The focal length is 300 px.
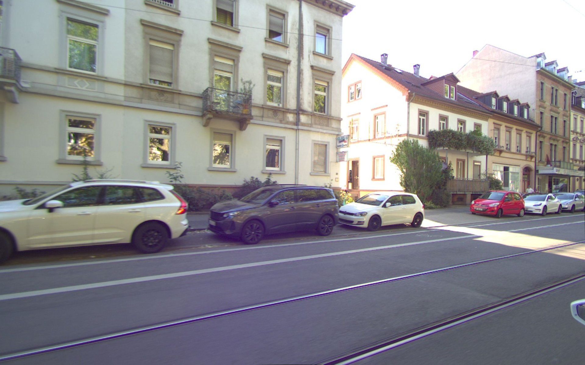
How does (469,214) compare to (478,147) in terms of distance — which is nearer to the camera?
(469,214)

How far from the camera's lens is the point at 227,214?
854 cm

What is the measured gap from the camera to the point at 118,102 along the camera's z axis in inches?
495

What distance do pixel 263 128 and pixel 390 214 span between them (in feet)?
26.3

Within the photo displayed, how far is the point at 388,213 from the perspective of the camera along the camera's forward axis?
1219 cm

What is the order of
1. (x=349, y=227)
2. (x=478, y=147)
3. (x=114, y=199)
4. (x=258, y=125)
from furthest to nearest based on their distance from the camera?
(x=478, y=147) > (x=258, y=125) > (x=349, y=227) > (x=114, y=199)

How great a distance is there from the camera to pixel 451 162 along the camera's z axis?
84.1 feet

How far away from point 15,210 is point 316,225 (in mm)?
7624

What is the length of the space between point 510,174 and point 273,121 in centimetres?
2842

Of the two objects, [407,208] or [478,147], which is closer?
[407,208]

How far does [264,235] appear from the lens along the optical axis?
9.51m

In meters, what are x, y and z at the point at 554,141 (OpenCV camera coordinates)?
(32.84, -5.21, 37.84)

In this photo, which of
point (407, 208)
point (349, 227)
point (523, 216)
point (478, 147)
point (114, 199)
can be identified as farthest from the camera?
point (478, 147)

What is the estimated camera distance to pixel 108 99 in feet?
40.5

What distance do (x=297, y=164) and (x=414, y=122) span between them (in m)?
11.2

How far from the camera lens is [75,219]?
253 inches

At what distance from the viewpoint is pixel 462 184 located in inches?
944

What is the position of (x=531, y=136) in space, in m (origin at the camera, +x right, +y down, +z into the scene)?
(26.81, -5.25, 34.00)

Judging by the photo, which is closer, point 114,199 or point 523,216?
point 114,199

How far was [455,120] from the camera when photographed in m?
25.9

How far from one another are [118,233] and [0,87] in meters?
8.74

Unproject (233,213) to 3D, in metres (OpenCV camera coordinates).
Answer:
(-1.76, 0.79, 8.59)

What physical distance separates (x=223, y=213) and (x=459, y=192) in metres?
24.4
